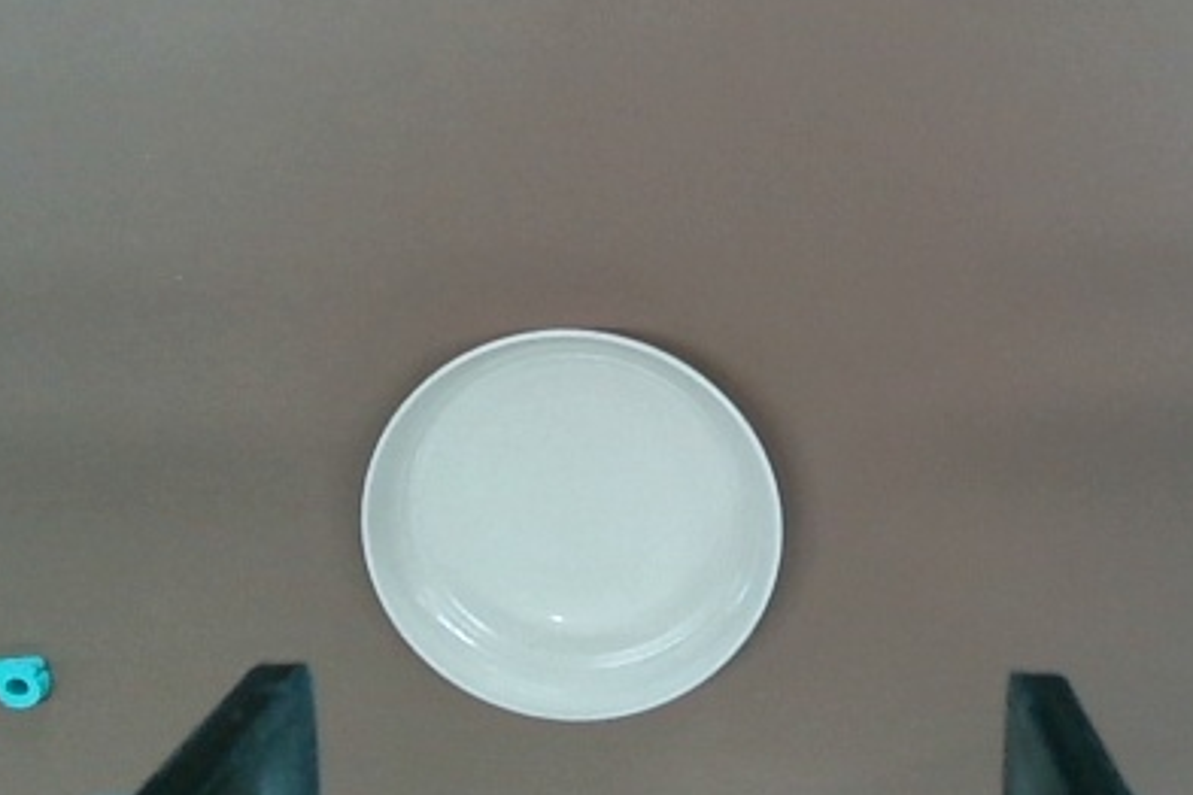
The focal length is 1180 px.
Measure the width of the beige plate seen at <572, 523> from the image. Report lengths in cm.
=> 20.0
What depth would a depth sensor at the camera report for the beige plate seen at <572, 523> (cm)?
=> 57.5
